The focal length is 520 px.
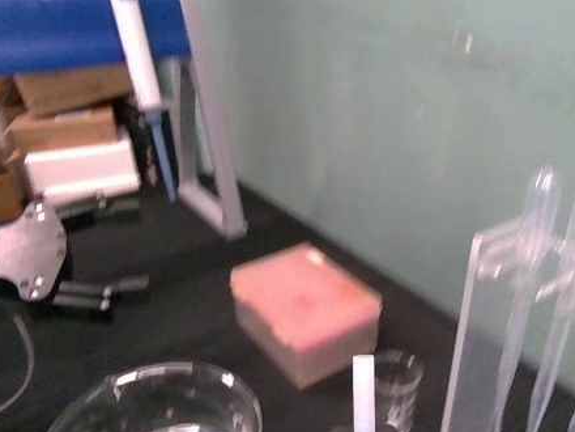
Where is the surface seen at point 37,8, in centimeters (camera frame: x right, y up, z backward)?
(-23.2, 19.2, -51.6)

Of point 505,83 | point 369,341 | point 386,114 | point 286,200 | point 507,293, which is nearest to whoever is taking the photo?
point 507,293

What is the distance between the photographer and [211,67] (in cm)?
60.4

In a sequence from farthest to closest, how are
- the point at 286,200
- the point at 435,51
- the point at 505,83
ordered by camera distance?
the point at 286,200, the point at 435,51, the point at 505,83

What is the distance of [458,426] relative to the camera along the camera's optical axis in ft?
0.920

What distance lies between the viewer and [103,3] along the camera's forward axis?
1.784 ft

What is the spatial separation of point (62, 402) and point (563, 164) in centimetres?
60.3

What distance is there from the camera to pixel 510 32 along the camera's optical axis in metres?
0.645

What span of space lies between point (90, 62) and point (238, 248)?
246 mm

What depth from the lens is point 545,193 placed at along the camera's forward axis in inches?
8.12

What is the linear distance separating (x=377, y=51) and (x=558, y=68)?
33.4 cm

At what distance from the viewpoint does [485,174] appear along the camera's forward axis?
736mm

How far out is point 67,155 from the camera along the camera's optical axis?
5.419ft

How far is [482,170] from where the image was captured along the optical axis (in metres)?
0.737

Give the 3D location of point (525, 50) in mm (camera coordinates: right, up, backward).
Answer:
(296, 206, -631)

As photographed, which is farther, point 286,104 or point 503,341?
point 286,104

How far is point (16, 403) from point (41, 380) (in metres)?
0.027

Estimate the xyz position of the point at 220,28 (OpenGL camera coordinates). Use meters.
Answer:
(-0.165, 0.466, -1.343)

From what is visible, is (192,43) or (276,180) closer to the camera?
(192,43)

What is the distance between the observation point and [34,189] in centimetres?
163.9

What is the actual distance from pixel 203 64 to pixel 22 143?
1.270 meters

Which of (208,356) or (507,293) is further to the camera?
(208,356)

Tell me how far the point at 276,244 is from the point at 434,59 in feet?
1.245
